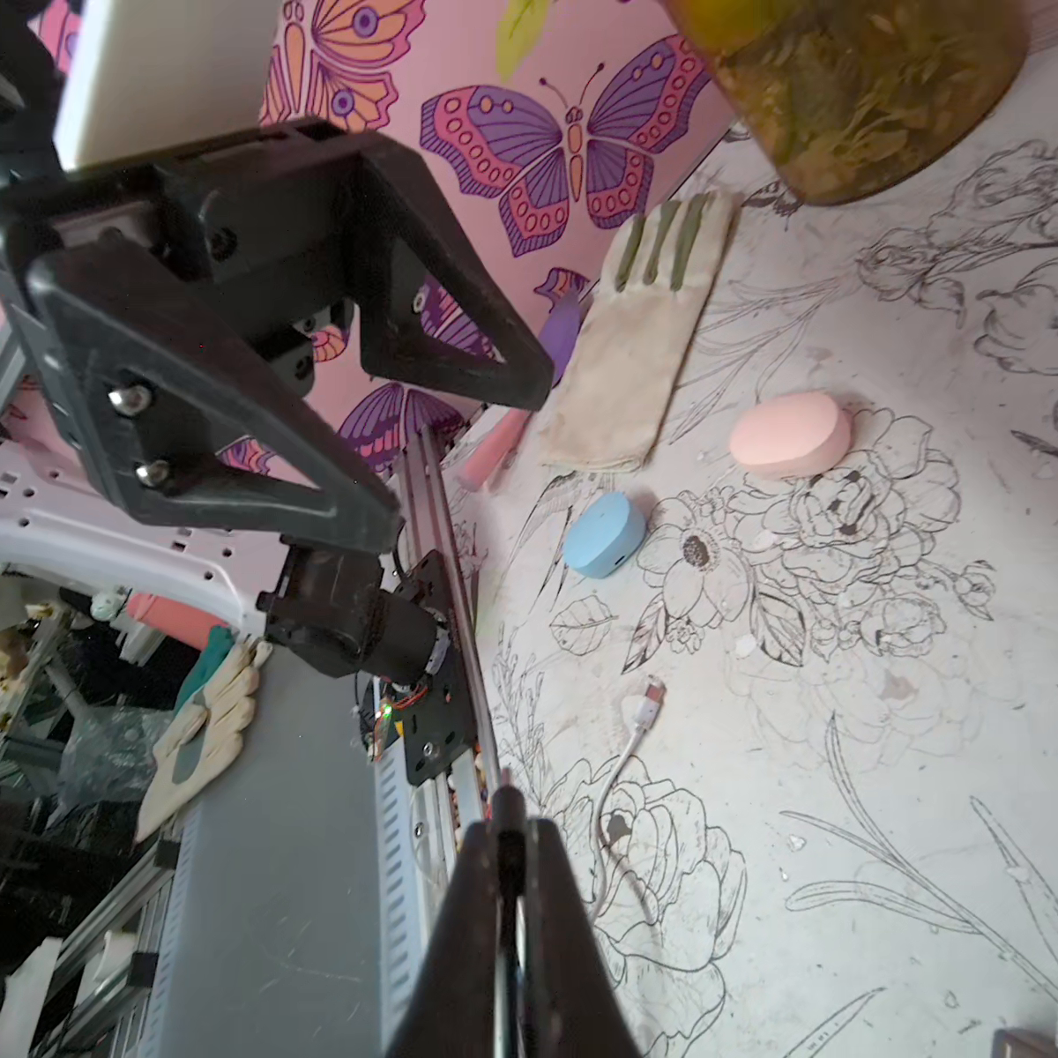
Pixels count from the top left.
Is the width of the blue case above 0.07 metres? nope
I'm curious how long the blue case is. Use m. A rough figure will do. 0.06 metres
